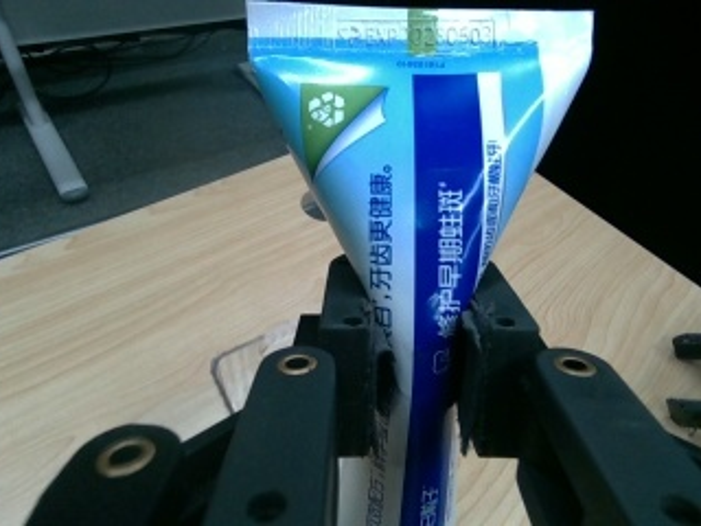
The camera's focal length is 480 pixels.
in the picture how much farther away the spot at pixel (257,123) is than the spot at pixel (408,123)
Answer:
155.9 cm
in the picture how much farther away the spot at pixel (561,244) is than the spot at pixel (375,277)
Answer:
39.9 cm
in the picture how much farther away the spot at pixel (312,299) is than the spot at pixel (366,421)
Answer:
32.0 cm
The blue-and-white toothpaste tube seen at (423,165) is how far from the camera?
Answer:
7.9 cm
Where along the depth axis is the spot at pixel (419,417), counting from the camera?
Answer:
9.0 cm
